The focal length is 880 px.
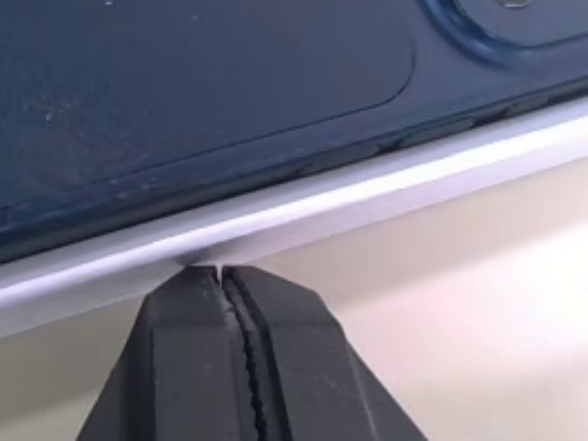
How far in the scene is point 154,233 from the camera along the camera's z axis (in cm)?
9.2

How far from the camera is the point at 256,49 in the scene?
99mm

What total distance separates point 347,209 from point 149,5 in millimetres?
34

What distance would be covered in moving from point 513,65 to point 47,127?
0.190 feet

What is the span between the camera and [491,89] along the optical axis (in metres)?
0.11

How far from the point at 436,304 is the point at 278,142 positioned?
0.04 meters

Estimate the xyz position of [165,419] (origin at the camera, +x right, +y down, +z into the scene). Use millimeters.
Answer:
(-10, 15, 66)

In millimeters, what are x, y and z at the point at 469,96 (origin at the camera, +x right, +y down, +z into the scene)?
(20, -15, 109)

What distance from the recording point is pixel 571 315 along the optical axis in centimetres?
14.1

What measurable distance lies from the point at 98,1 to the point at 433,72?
0.04 m

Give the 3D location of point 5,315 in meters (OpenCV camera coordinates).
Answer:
(-0.030, 0.010, 0.088)

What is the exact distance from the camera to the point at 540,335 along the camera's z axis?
13.7cm

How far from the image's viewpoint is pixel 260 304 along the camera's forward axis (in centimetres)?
8.0

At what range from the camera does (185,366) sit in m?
0.07

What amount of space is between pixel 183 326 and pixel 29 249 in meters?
0.02

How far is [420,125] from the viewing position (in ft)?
0.35

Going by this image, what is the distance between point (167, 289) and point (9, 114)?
0.03 metres

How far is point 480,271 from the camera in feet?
0.44
